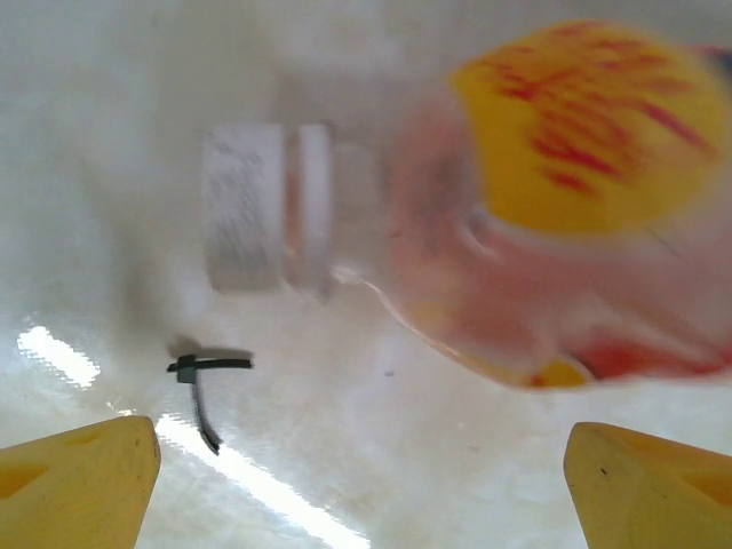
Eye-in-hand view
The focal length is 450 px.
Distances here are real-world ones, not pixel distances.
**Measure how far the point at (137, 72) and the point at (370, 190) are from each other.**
It comes to 6.0 centimeters.

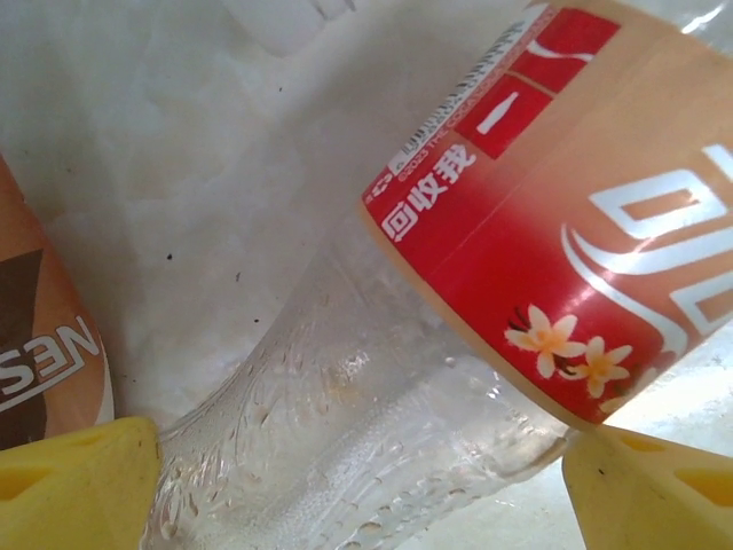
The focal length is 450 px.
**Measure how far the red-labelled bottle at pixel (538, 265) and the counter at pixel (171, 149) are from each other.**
It comes to 11.4 centimeters.

